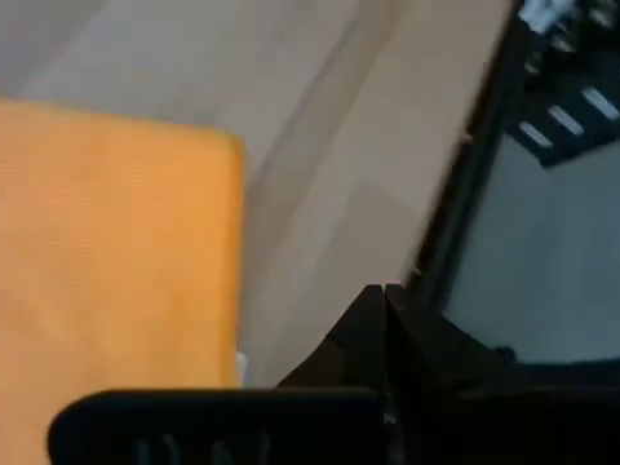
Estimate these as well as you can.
(1) Depth ordering question: the surface at [362, 246] in front of the surface at [397, 47] relative to the camera? Answer yes or no.
Solution: yes
(2) How far would I have to move to get from the surface at [397, 47] to the surface at [75, 279] in a straight line? (in m)
Solution: 0.207
(3) Pick the nearer of the surface at [134, 212] and the surface at [335, 155].
Solution: surface at [134, 212]
(4) Please estimate how far the surface at [208, 124] lies from the surface at [335, 155]. (in m)
Solution: 0.063
(5) Which one is more distant from the lens: the surface at [208, 124] or the surface at [75, 279]?
Solution: surface at [208, 124]
